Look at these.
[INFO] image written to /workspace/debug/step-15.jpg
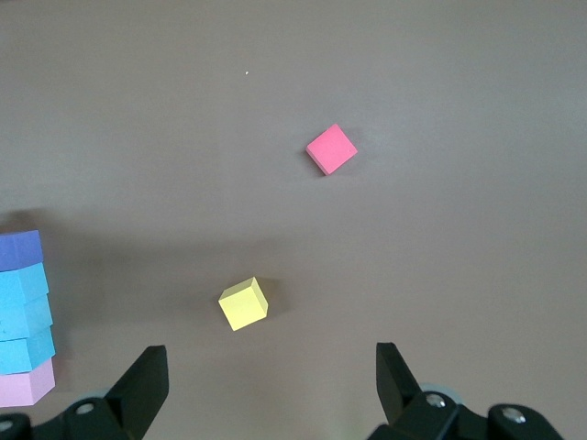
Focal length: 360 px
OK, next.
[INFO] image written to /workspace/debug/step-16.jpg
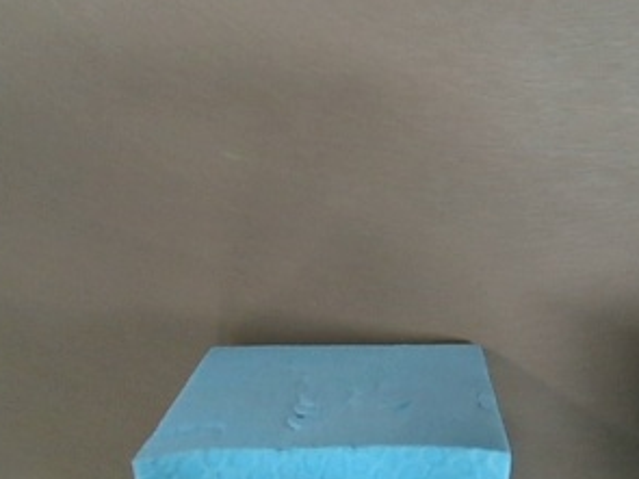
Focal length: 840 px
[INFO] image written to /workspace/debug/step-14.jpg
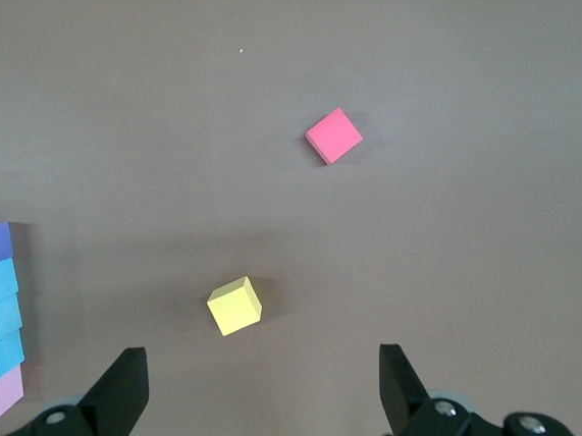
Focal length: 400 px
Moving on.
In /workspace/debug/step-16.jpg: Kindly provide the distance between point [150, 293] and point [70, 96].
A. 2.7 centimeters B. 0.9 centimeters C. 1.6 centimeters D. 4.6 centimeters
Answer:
D
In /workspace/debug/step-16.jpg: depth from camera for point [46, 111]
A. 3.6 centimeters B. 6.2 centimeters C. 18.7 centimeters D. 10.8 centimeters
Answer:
C
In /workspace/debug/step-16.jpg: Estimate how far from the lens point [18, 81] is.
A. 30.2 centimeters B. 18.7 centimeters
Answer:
B
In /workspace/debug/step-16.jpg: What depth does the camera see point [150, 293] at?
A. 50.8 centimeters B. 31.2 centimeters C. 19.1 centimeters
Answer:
C
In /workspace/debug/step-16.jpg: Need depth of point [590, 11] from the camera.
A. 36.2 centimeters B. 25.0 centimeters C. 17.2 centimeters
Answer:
C
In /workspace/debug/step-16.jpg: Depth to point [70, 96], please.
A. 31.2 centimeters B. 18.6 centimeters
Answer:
B
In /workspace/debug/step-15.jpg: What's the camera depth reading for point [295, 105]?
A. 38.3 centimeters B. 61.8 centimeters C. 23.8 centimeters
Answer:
B
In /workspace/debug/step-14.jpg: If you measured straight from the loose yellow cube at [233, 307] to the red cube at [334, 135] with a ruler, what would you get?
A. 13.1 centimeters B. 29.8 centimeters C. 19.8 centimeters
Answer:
B
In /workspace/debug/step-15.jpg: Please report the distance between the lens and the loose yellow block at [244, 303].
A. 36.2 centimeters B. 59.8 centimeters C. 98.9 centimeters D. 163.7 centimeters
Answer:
B
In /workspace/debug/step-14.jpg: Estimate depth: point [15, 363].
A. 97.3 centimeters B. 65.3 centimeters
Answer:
B
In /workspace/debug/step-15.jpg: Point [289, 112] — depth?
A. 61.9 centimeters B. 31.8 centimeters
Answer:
A
